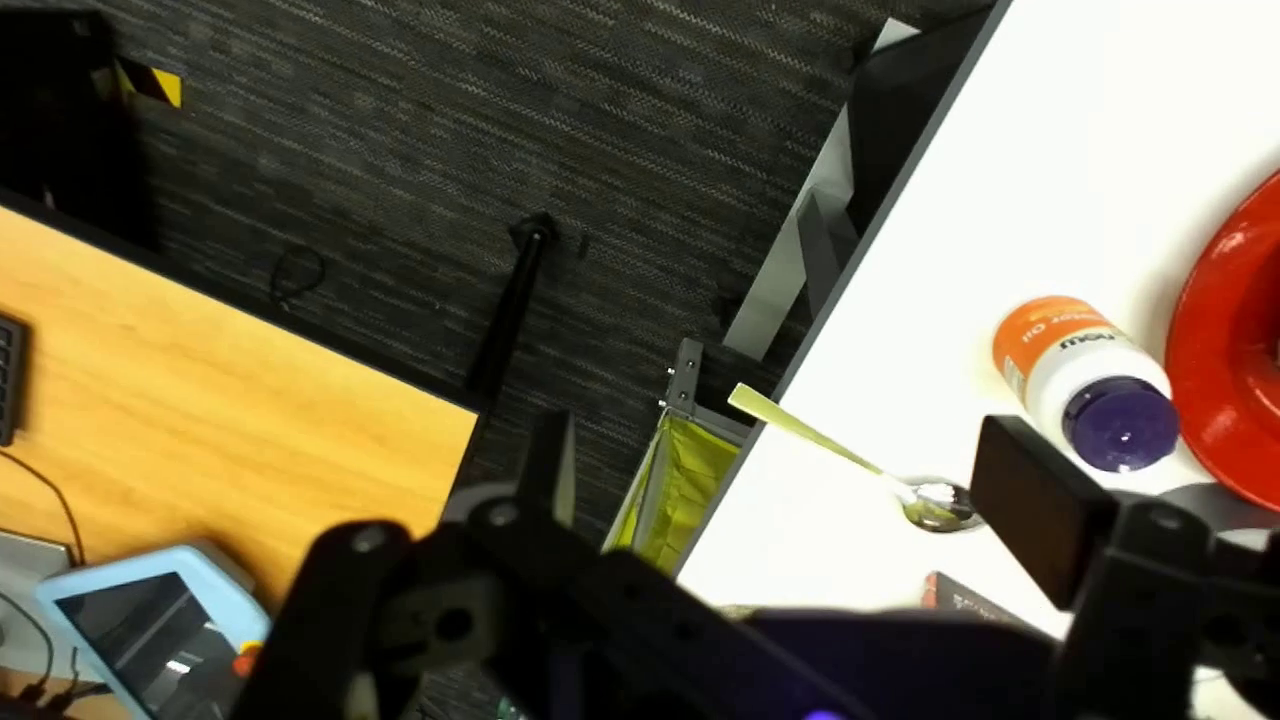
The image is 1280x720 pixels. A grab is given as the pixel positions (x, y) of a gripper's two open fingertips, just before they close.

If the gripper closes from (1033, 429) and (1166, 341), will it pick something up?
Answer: Yes

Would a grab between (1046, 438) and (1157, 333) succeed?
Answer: Yes

